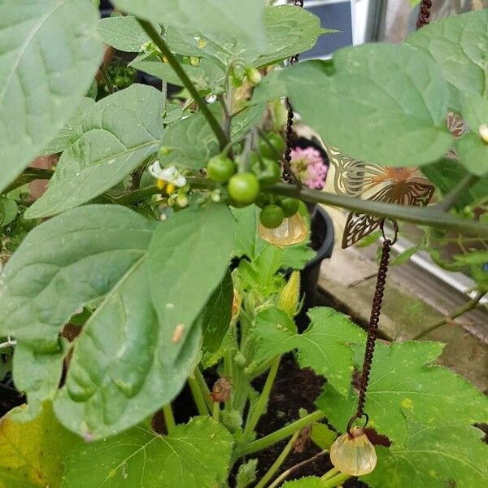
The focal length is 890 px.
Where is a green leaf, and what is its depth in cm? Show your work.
Pixel: (372, 103)
Edges: (266, 77), (445, 123)
Apparent size = √((445 − 266)² + (123 − 77)²) = 185 px
Real size ≈ 5.7 cm
Depth = focal length × real size ÷ apparent size = 890 × 5.7 ÷ 185 = 27.4 cm
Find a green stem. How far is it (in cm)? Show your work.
Pixel: (185, 80)
Edges: (141, 19), (227, 142)
Apparent size = √((227 − 141)² + (142 − 19)²) = 150 px
Real size ≈ 4.6 cm
Depth = focal length × real size ÷ apparent size = 890 × 4.6 ÷ 150 = 27.3 cm
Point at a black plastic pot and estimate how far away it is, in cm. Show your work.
Pixel: (314, 265)
Edges: (301, 330), (324, 210)
Apparent size = √((324 − 301)² + (330 − 210)²) = 122 px
Real size ≈ 10.1 cm
Depth = focal length × real size ÷ apparent size = 890 × 10.1 ÷ 122 = 73.7 cm
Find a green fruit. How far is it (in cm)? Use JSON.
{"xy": [243, 188], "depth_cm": 26.0}
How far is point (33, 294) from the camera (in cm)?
29.5
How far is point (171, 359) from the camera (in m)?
0.28
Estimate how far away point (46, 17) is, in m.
0.27
